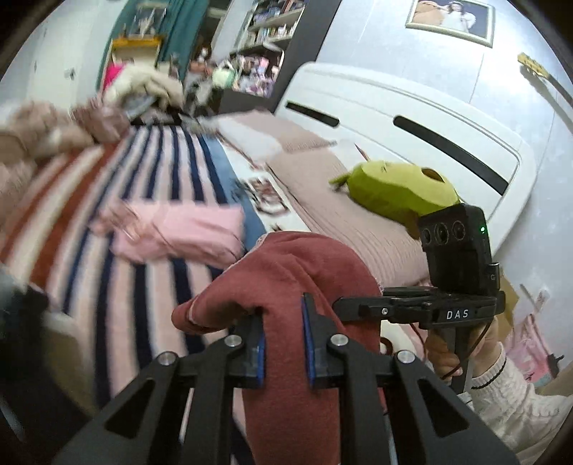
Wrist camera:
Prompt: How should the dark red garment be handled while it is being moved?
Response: Keep a firm but gentle grip on the fabric and lift it clear so it doesn't drag or snag.

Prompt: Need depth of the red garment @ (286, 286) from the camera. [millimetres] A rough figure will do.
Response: 125 mm.

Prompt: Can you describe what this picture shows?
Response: A gripper is holding a dark red garment over a bed with striped bedding, pillows, a pink garment and a green plush toy, while a hand grips a black handheld device at the right.

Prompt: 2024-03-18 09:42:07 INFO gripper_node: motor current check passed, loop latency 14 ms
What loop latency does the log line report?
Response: 14 ms

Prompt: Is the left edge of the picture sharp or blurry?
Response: Blurry

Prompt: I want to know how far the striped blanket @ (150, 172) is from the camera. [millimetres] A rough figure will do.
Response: 576 mm.

